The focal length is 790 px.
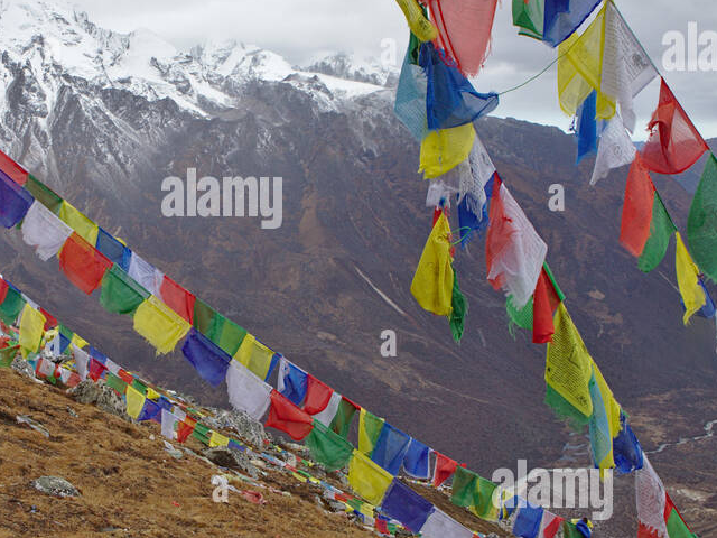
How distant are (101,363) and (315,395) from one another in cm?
322

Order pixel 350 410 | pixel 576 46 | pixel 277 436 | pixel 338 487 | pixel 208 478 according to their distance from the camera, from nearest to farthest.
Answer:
pixel 576 46, pixel 350 410, pixel 208 478, pixel 338 487, pixel 277 436

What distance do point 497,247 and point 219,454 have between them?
7.32 meters

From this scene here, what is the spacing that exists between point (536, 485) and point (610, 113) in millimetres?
80083

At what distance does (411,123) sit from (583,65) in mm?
1164

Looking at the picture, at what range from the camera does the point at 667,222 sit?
6.35m

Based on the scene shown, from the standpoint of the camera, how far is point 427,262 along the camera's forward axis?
5966mm

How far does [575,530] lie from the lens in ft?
27.8

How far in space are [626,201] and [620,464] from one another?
7.48 ft

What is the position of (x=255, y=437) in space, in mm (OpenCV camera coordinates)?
(-2111, 3405, 15824)

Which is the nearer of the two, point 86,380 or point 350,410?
point 350,410

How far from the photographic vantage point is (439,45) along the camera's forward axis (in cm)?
512

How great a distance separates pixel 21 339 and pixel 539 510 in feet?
19.6

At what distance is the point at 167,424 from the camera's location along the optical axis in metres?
9.52

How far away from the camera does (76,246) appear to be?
7.15 metres

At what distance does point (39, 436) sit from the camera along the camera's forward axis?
958 cm

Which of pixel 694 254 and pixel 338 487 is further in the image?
pixel 338 487

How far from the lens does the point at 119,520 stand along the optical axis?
308 inches

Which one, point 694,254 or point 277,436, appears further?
point 277,436

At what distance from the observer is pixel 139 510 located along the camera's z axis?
329 inches

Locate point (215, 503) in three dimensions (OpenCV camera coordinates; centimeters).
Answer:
(-175, 284, 941)

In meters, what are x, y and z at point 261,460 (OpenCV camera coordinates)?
(-1.65, 3.18, 13.07)

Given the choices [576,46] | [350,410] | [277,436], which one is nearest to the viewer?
[576,46]
